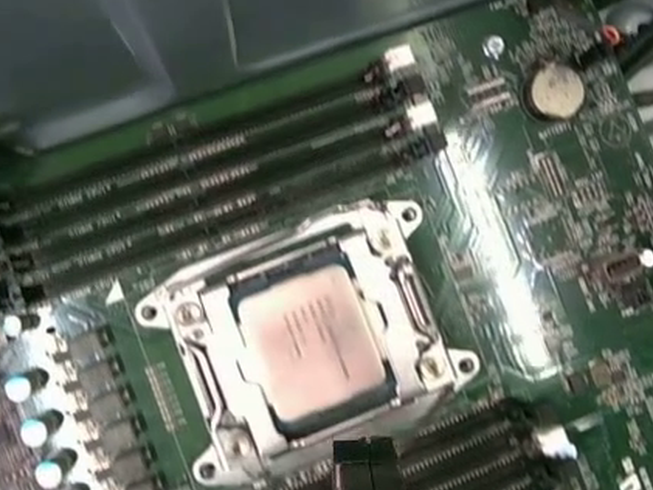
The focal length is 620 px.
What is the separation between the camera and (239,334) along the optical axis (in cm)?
20.2

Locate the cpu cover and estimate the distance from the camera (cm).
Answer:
(183, 309), 20.1 cm

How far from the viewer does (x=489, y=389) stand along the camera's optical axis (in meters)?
0.216

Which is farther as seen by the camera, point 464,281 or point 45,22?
point 464,281

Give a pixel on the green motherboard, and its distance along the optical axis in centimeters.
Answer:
(543, 233), 22.0 centimeters

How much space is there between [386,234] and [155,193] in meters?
0.079

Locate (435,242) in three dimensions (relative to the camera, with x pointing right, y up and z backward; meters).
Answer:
(0.038, 0.001, -0.216)

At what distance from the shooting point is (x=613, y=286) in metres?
0.221

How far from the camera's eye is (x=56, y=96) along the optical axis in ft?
0.578

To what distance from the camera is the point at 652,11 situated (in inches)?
9.55

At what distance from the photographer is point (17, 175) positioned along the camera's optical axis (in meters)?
0.203

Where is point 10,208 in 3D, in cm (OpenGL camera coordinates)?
(-10.4, 1.2, -20.1)

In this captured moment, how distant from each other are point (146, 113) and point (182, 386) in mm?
93

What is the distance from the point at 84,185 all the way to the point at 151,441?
0.287ft

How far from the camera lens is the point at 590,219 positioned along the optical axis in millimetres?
222

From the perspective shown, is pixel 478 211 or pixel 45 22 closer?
pixel 45 22

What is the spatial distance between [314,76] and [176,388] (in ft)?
0.380

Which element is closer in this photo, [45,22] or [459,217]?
[45,22]

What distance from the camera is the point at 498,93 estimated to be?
0.221 m
